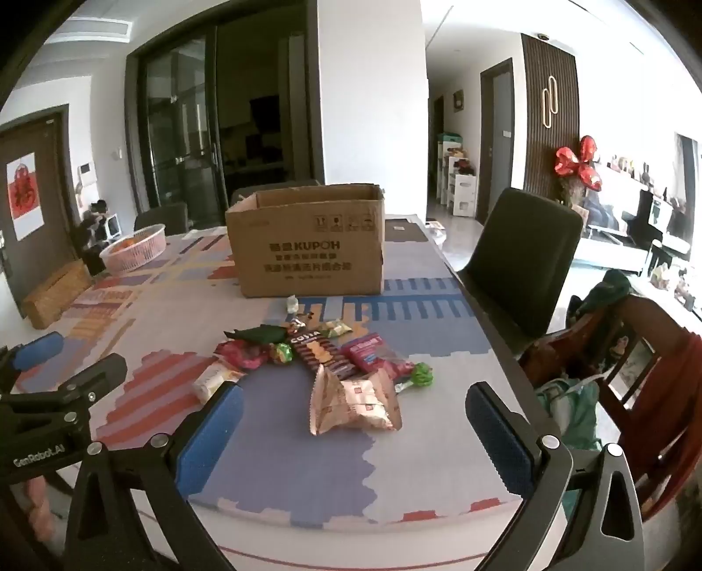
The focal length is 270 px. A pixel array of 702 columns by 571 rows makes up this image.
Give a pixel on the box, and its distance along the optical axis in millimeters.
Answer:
(307,244), 375 millimeters

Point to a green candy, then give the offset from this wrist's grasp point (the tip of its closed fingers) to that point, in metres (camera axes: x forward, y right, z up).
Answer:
[421, 374], offset (0.131, 0.066, -0.036)

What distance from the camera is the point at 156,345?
333mm

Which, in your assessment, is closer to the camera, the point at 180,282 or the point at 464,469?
the point at 464,469

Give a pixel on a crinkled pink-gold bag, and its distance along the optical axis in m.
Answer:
(353,404), 0.219 m

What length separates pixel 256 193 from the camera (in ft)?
1.528

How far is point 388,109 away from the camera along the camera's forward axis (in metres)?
1.220

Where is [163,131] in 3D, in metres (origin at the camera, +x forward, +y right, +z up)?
(1.335, -1.428, 1.274)

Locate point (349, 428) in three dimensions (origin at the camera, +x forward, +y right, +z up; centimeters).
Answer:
(23.2, -0.6, -11.7)

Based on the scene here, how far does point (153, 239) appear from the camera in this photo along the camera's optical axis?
0.636 m

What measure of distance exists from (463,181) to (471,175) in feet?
0.481

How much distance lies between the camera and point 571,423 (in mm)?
335

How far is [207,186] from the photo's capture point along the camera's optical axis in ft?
5.252

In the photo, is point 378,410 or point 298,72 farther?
point 298,72

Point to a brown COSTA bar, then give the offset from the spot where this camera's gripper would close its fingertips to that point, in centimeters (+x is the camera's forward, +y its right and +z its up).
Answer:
(323, 354), offset (17.3, -3.7, -2.2)

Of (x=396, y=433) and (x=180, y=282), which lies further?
(x=180, y=282)

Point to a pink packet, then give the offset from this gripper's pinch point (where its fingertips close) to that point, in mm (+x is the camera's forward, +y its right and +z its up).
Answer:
(367,354), offset (165, 13, -20)

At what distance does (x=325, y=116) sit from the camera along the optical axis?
124.9cm

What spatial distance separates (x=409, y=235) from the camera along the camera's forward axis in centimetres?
66.1

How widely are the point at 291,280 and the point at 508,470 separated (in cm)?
38.6

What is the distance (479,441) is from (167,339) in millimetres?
434

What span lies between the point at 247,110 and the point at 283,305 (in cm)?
173.5
